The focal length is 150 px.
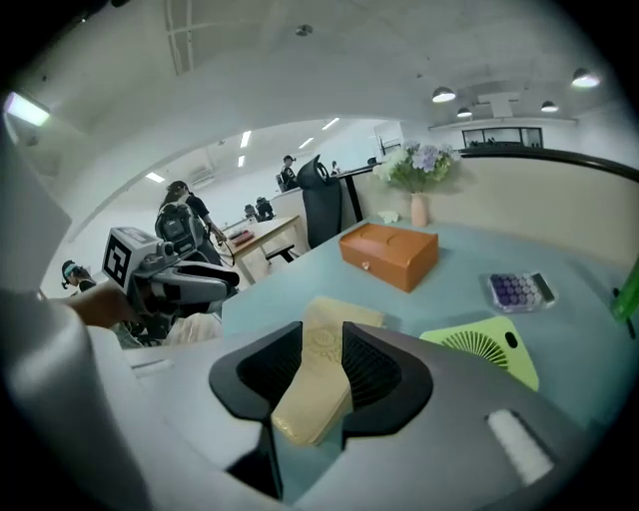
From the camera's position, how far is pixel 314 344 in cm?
22.1

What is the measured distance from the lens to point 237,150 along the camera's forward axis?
13.204 feet

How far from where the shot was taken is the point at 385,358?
0.201 feet

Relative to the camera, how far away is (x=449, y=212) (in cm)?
44.4

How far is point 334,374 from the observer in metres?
0.173

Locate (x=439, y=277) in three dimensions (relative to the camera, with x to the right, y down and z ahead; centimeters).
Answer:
(27.2, 6.8, 29.1)

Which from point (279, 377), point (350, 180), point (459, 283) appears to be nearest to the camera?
point (279, 377)

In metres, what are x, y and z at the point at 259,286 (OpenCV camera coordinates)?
(-0.229, 0.140, 0.518)

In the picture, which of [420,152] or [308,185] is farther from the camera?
[308,185]

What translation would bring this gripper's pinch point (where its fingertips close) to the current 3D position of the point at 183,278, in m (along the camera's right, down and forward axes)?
(-0.163, -0.016, 0.038)

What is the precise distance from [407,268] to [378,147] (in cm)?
505.8

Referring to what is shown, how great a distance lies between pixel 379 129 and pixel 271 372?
18.721 ft

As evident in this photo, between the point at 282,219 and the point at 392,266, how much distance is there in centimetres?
157.4

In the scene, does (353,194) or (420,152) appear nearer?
(420,152)

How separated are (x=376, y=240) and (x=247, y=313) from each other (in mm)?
434

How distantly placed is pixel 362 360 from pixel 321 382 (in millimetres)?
154

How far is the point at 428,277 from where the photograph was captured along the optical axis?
1.002ft

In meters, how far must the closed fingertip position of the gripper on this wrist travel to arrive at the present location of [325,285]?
0.312

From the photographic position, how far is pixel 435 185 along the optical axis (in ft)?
1.446

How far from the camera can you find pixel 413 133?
3.768 meters

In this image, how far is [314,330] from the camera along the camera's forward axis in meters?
0.244

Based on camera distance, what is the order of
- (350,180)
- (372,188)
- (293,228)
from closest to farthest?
(372,188), (350,180), (293,228)

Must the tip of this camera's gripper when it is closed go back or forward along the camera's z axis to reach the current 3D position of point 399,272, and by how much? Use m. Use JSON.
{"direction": "forward", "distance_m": 0.186}

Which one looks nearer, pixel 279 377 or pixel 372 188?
pixel 279 377

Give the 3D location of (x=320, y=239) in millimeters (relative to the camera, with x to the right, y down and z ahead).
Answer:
(-4, -62, 954)

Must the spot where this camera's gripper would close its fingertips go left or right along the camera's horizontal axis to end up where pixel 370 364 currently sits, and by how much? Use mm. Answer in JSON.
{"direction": "right", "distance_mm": 35}

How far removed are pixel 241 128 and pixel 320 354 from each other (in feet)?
8.927
